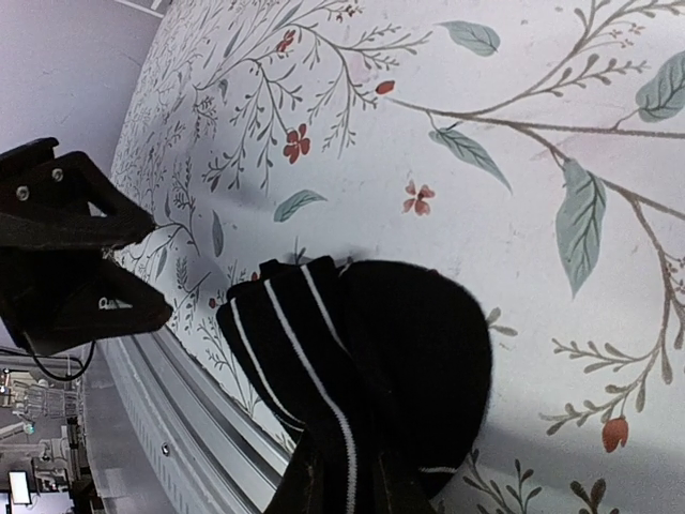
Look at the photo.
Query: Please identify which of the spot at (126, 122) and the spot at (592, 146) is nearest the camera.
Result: The spot at (592, 146)
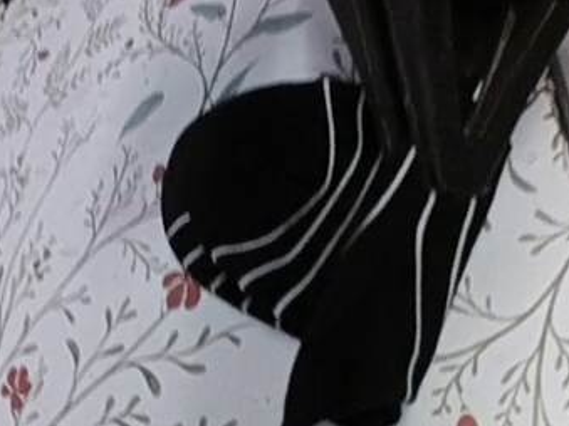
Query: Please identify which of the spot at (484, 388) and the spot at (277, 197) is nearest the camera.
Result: The spot at (484, 388)
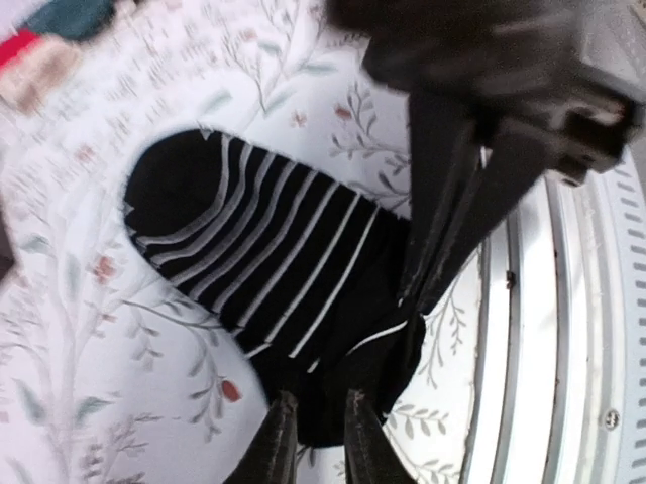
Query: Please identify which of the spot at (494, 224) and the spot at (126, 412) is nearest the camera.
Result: The spot at (494, 224)
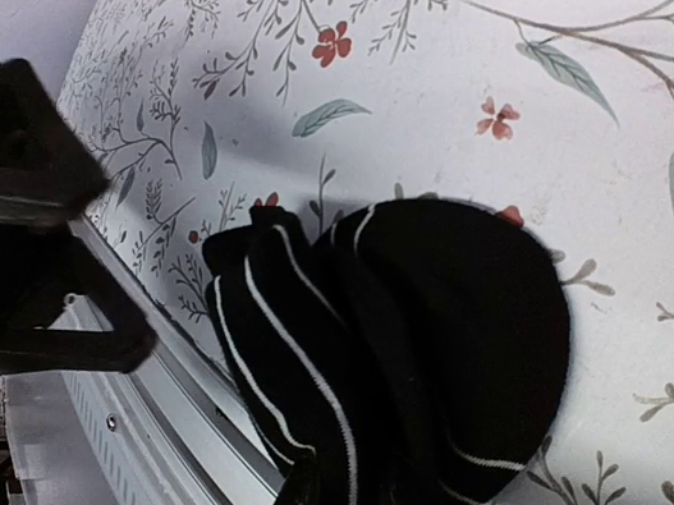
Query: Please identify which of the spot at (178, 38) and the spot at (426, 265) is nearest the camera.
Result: The spot at (426, 265)
